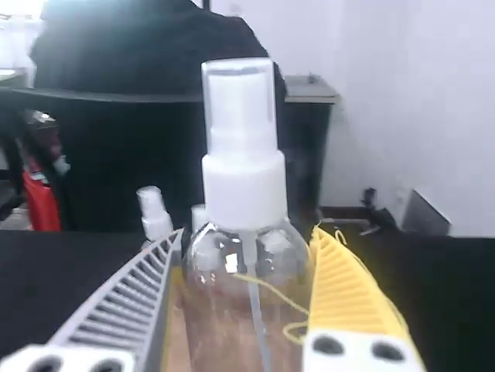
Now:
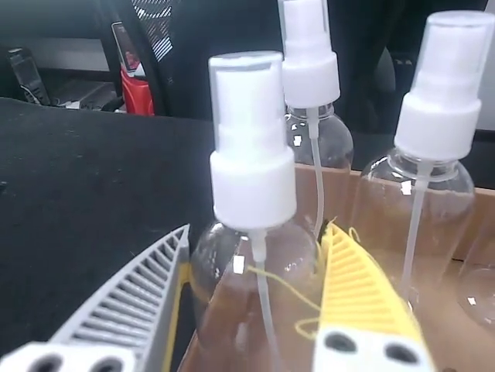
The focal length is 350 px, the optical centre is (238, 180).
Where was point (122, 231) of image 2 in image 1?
[48, 327]
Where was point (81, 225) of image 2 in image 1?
[16, 326]
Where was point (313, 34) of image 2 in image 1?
[159, 212]
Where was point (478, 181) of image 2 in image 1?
hidden
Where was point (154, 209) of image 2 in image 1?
[71, 308]
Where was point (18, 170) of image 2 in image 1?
out of view
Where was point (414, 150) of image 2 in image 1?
hidden
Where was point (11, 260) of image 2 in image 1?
out of view
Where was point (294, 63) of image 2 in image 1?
[152, 224]
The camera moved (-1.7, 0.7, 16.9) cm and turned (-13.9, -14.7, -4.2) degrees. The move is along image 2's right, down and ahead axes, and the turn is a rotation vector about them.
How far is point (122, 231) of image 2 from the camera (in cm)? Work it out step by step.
Match in image 1: (48, 327)
Lens distortion: small
Corrected for the turn = (48, 327) rotated by (13.9, 14.7, 4.2) degrees = (154, 217)
Shift in x = 154 - 122 = 32 px
Pixels from centre = 154 - 238 = -84 px
Depth = (focal length * move right - pixels from centre * move ahead) / shift = (350 * (-1.7) - (-84) * 16.9) / 32 = (-595 - (-1419.6)) / 32 = 824.6 / 32 = 25.8 cm
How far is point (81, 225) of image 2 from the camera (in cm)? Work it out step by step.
Match in image 1: (16, 326)
Lens distortion: small
Corrected for the turn = (16, 326) rotated by (13.9, 14.7, 4.2) degrees = (130, 212)
Shift in x = 130 - 81 = 49 px
Pixels from centre = 130 - 238 = -108 px
Depth = (focal length * move right - pixels from centre * move ahead) / shift = (350 * (-1.7) - (-108) * 16.9) / 49 = (-595 - (-1825.2)) / 49 = 1230.2 / 49 = 25.1 cm
